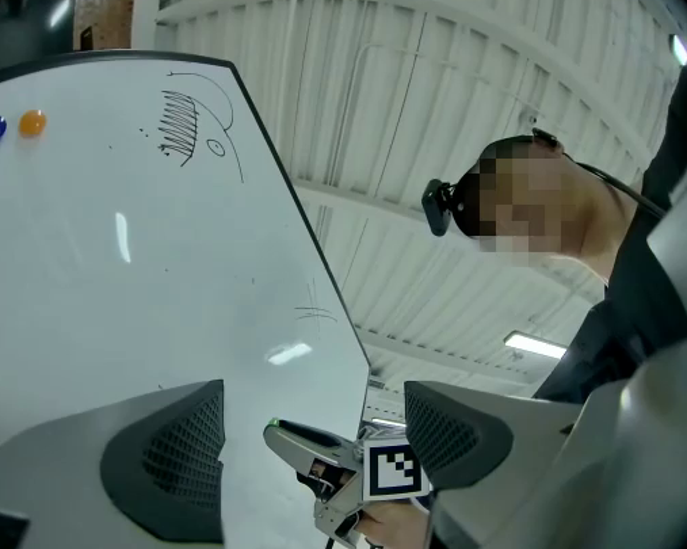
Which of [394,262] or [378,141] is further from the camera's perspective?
[394,262]

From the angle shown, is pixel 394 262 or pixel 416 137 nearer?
pixel 416 137

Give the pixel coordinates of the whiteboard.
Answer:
[91, 290]

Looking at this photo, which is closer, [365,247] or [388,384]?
[365,247]

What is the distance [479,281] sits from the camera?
1884 mm

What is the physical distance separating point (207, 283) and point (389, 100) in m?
1.556

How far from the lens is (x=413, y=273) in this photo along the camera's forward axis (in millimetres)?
1995

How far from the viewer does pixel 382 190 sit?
1551 millimetres

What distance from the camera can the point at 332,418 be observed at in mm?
527

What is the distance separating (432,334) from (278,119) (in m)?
2.760

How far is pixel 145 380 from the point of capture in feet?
0.461

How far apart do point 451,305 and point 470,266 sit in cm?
54.7

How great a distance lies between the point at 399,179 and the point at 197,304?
1.585 metres

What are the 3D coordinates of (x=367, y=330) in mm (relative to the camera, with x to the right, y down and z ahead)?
(342, 761, 2756)

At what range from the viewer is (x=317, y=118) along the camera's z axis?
126.8cm

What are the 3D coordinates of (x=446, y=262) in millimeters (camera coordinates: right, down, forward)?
(963, -117, 1839)

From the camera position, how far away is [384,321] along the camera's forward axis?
8.397 ft

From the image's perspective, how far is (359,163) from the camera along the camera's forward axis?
144.7cm
